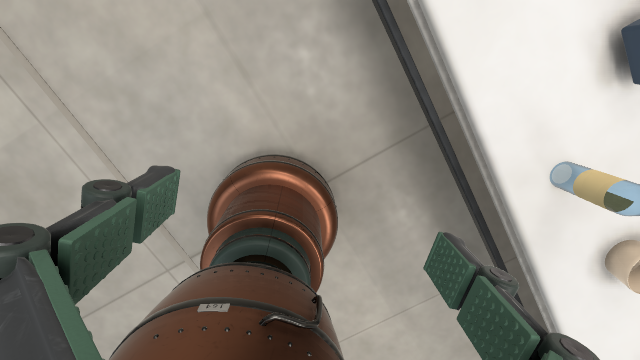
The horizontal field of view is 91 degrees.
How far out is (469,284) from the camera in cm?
14.5

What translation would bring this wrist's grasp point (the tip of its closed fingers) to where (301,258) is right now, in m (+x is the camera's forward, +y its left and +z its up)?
(0.716, 0.046, -0.198)

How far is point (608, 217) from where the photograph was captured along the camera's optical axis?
638 mm

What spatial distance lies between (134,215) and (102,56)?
139.0 centimetres

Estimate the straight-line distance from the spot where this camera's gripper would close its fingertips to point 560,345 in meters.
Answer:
0.11

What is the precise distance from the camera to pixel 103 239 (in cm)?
10.3

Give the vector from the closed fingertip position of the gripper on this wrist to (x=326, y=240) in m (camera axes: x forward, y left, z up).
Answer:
(1.073, -0.031, -0.215)

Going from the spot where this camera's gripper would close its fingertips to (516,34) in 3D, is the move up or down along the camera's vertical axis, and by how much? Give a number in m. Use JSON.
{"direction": "up", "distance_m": 0.265}

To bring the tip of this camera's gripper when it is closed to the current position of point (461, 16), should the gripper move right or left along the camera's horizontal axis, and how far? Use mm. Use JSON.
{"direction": "right", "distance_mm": 236}

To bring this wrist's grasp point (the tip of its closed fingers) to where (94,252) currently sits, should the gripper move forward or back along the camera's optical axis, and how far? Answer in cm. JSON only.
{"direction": "back", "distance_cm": 6.9}

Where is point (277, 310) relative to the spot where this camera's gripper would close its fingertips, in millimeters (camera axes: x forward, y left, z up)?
(331, 62, -184)

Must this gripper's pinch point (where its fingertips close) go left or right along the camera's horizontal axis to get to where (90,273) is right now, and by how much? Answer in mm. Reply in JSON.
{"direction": "left", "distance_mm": 68}

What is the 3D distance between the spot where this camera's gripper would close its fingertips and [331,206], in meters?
1.05

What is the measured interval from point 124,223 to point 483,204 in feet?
5.09

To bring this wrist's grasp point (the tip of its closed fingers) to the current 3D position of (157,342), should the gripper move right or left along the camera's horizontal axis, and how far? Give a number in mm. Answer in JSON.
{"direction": "left", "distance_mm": 205}

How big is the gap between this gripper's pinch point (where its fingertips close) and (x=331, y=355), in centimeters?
40.6

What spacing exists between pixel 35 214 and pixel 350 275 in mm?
1427

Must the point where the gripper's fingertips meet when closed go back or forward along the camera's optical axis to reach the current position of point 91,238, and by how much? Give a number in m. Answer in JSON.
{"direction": "back", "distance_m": 0.073}

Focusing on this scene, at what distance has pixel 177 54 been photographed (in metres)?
1.20

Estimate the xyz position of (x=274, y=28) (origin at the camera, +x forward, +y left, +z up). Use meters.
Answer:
(1.181, 0.170, 0.566)
